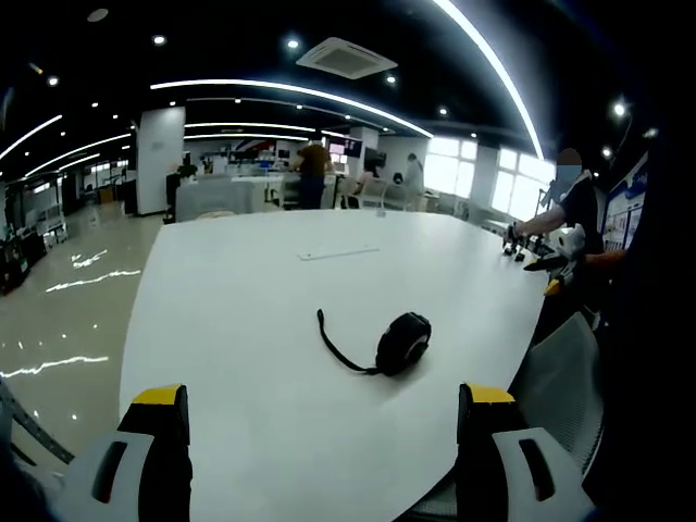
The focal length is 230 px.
Along the camera's viewing axis, the tape measure at pixel x=402, y=340 is 0.29 meters out.
A straight line from point x=299, y=175 to the tape measure at pixel x=402, y=340 would be 3.43 meters long.
The range from the camera to point x=250, y=151 is 5.27 meters.
Measured in 3D, the distance from point x=250, y=151 to point x=259, y=270 is 6.13 meters.
The distance from the camera to point x=189, y=297 is 0.42 meters.
Checking point x=187, y=152 against point x=448, y=96, the one with less depth is point x=448, y=96.
The range from the camera to point x=338, y=474 is 0.18 meters.
Behind point x=259, y=270, at a greater camera distance, sits point x=299, y=175, by 2.69 meters.
